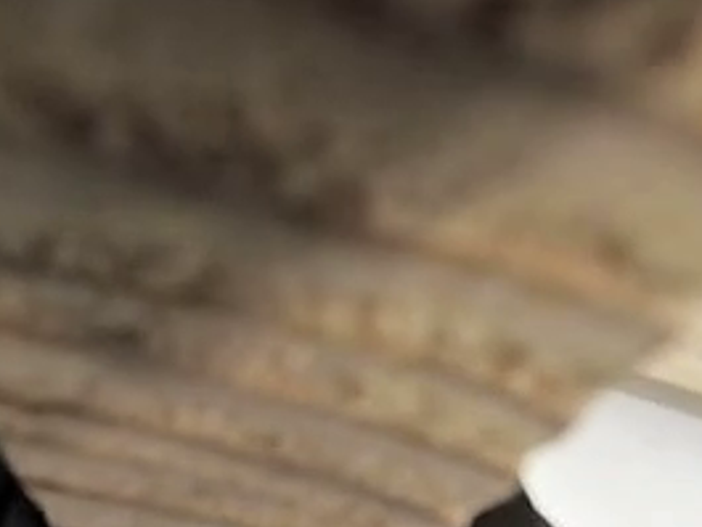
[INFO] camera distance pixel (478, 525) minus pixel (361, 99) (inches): 0.9
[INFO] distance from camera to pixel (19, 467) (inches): 2.3
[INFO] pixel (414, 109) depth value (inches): 1.7
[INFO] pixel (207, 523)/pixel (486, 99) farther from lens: pixel (207, 523)
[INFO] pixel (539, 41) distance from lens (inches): 1.7
